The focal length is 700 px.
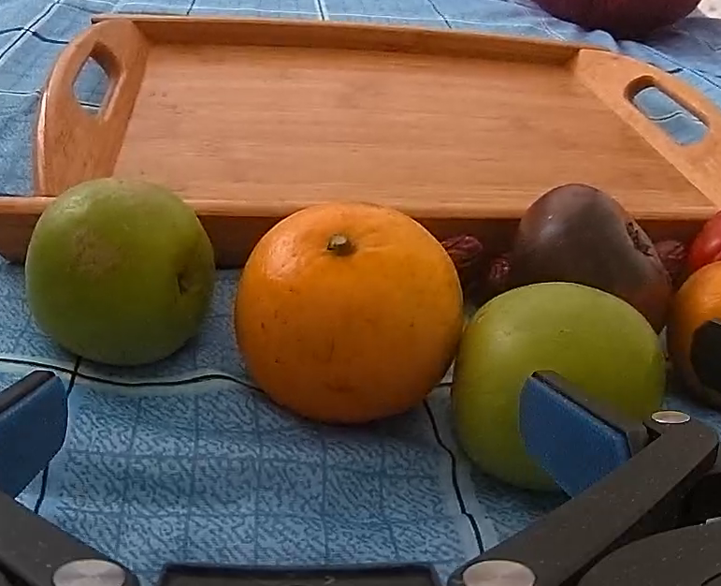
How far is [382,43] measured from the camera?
0.456 metres

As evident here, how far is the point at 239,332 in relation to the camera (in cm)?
19.4

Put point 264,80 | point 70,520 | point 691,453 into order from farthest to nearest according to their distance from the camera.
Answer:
point 264,80, point 70,520, point 691,453

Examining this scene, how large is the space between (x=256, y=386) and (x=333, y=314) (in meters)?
0.042

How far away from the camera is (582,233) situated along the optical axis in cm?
21.8

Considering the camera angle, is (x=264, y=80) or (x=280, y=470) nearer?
(x=280, y=470)

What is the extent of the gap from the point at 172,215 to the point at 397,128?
0.617ft

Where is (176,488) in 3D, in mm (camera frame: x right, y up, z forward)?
(-46, -51, 170)

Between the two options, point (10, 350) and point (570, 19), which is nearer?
point (10, 350)

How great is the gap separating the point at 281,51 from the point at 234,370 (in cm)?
28.8

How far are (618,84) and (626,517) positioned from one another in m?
0.421

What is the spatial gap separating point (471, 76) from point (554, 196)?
238mm

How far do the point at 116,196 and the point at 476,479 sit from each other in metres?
0.130

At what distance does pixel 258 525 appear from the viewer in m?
0.166

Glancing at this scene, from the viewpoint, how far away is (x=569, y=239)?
0.218 metres

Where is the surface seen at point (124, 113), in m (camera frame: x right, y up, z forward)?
(-0.119, 0.089, 0.330)

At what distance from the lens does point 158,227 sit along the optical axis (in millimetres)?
194

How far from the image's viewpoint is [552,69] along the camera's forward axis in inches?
18.65

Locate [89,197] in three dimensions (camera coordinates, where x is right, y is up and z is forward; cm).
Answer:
(-7.9, 2.7, 19.1)

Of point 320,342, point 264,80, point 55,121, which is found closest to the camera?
point 320,342

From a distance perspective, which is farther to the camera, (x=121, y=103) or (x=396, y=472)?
(x=121, y=103)

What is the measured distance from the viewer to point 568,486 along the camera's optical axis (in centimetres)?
12.2

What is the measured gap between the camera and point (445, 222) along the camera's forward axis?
0.252 meters
